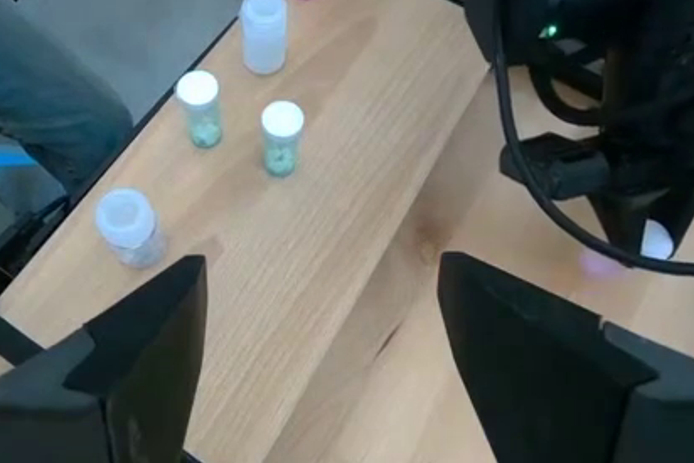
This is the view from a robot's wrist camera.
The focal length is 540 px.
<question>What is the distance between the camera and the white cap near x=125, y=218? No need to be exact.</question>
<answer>approximately 12 inches</answer>
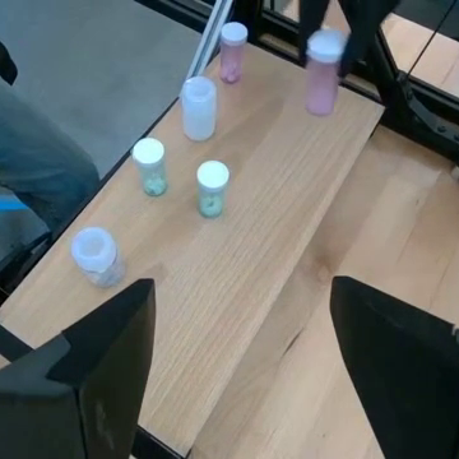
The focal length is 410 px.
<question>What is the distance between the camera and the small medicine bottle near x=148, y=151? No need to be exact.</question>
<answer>approximately 14 inches</answer>
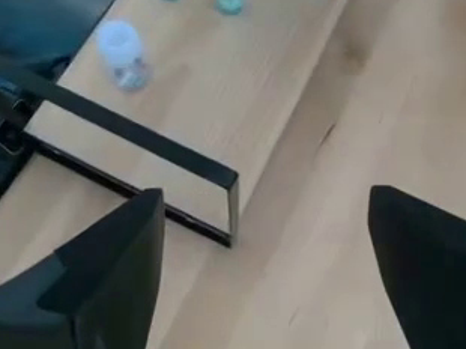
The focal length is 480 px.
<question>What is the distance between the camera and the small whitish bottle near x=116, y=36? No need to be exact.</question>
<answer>approximately 15 inches</answer>
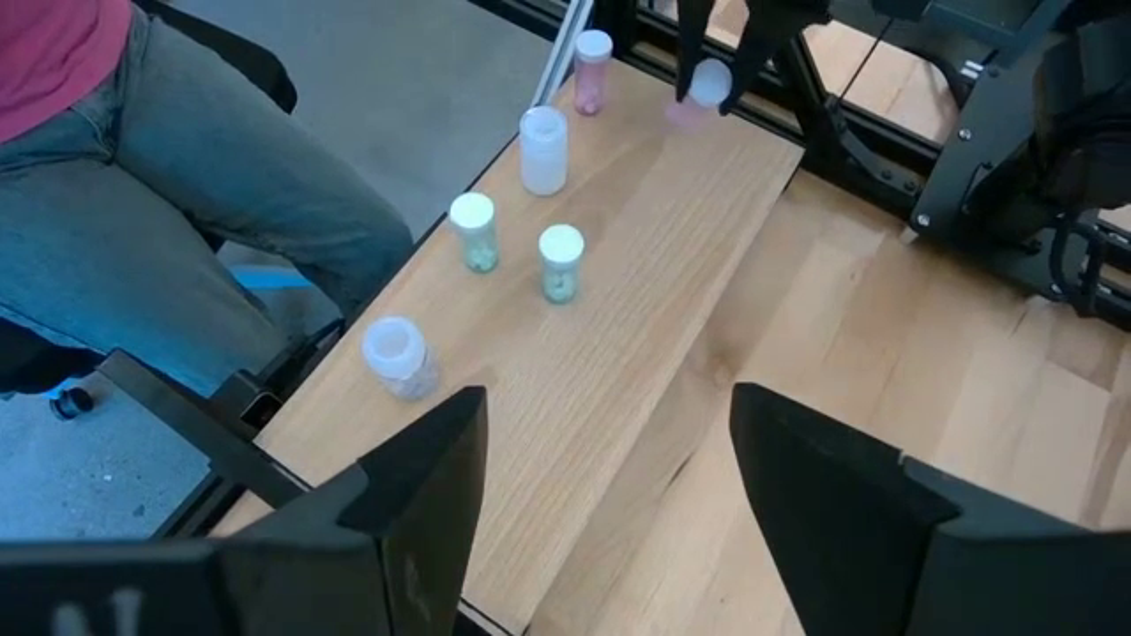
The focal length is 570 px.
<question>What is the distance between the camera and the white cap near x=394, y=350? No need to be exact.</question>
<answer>approximately 12 inches</answer>
